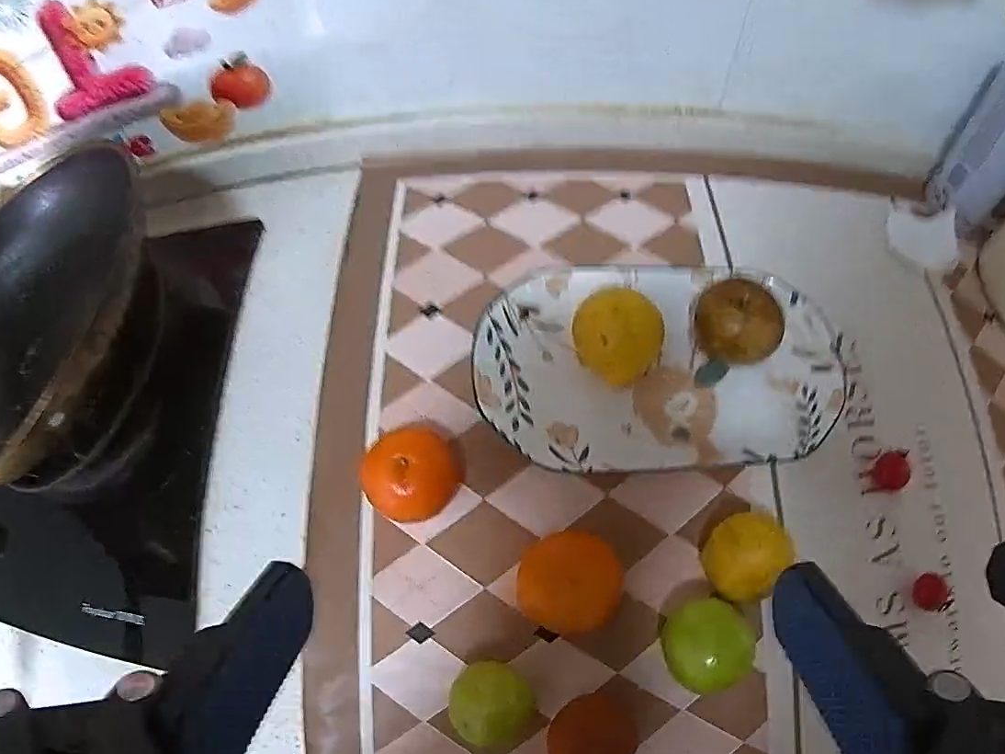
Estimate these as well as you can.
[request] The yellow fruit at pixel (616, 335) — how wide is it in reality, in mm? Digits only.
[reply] 64
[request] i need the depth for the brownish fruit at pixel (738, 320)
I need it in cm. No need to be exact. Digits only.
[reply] 36
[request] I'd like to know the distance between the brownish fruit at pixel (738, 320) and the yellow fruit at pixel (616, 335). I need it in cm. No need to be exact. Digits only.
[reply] 9
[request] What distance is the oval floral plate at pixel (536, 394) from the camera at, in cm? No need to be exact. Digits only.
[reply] 40
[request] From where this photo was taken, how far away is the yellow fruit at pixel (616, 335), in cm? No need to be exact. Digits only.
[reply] 36
